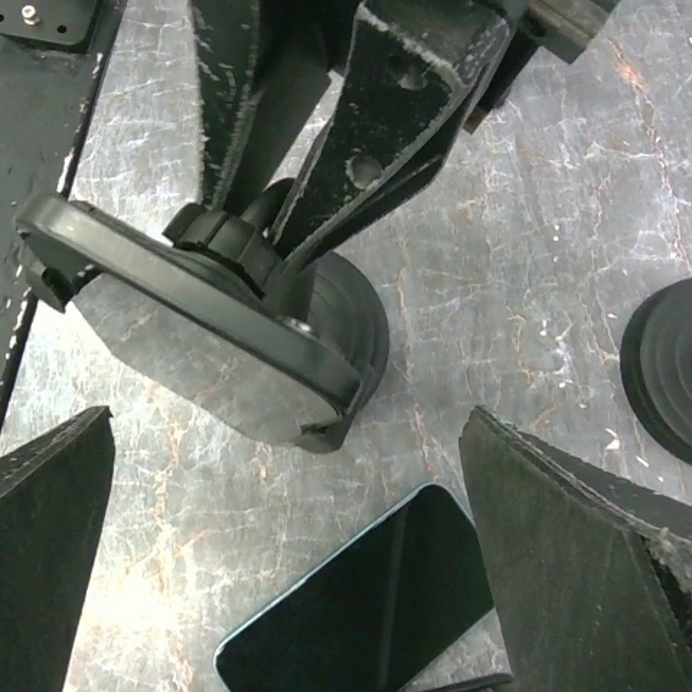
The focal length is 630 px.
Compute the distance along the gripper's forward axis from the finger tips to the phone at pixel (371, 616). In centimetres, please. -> 1.0 cm
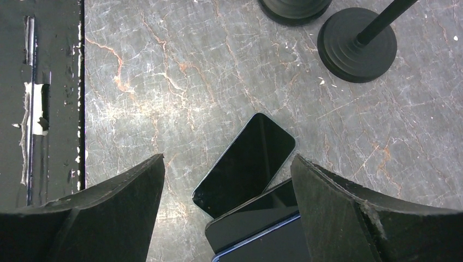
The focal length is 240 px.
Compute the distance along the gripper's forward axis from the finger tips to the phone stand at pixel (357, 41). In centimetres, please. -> 22.6 cm
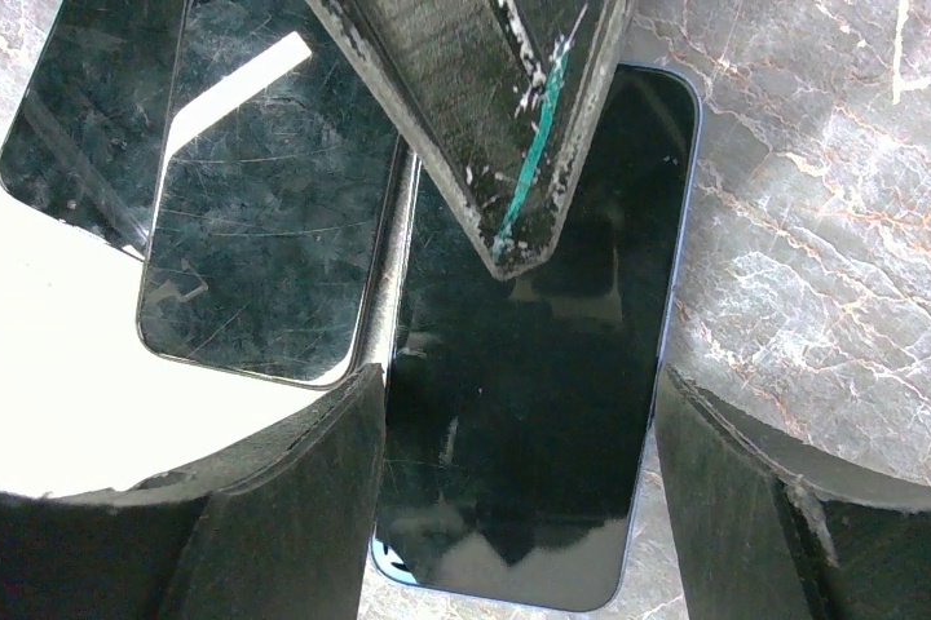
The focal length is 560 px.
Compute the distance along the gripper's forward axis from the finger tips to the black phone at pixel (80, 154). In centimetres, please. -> 7.1 cm
